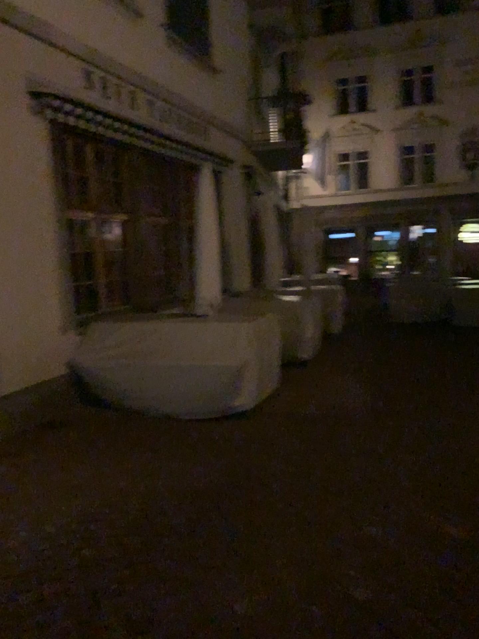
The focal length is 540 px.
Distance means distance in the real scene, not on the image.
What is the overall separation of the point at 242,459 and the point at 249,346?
1.11 metres

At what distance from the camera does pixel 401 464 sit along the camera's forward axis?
401cm

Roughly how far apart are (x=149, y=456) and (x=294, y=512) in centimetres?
131

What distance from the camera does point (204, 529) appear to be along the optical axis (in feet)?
9.92

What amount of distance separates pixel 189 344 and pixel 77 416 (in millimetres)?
1247

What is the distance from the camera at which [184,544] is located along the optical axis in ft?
9.42

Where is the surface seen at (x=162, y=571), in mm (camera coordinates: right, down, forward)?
(-375, 1275, 2635)

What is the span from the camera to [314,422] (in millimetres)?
4922

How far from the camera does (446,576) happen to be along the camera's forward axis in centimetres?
267

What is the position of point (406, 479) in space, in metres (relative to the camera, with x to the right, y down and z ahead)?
(1.18, 1.17, 3.77)

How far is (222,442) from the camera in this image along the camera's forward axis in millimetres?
4418

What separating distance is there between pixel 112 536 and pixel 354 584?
4.27ft

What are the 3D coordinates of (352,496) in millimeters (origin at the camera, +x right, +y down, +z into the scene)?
(737, 1198, 3480)

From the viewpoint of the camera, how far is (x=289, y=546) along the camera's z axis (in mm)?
2883

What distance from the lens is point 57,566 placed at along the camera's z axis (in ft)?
8.76

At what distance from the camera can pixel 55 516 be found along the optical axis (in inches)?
124
